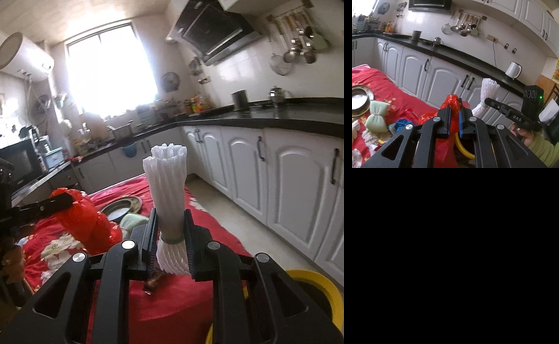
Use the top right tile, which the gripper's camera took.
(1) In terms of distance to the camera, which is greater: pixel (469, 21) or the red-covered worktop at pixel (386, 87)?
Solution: pixel (469, 21)
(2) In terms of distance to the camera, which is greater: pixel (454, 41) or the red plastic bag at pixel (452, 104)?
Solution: pixel (454, 41)
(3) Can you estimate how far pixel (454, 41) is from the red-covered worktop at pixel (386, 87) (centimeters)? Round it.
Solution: roughly 115 centimeters
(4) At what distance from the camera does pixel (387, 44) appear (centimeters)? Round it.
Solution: roughly 87 centimeters
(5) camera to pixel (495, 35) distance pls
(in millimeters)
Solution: roughly 1051 millimeters
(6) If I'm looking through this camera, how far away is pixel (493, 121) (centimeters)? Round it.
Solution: roughly 89 centimeters
